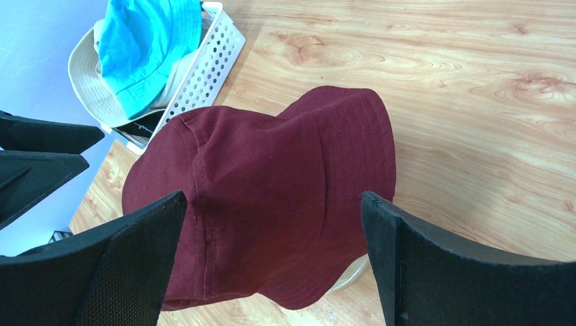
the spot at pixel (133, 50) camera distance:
20.9 inches.
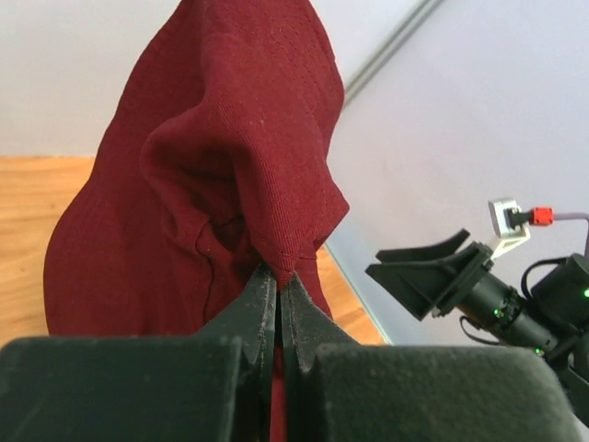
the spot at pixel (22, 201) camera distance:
21.8 inches.
